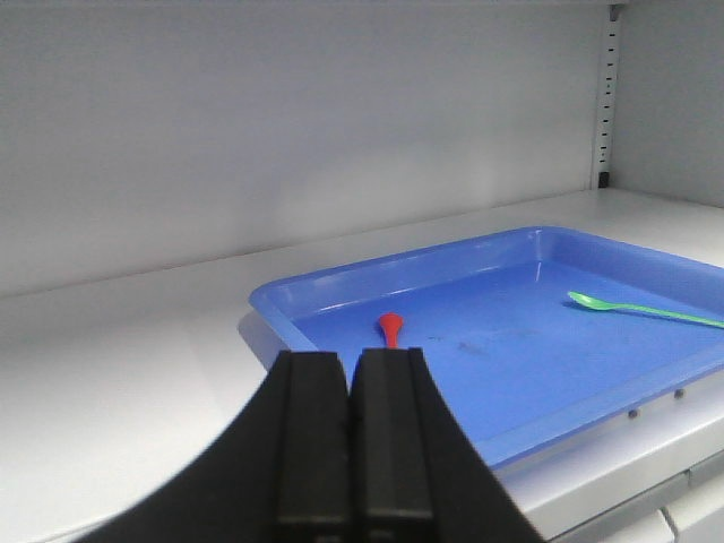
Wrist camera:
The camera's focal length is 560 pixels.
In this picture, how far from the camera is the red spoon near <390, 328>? 40.8 cm
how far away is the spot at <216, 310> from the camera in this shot 48.3 cm
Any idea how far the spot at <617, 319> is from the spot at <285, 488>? 39.9 cm
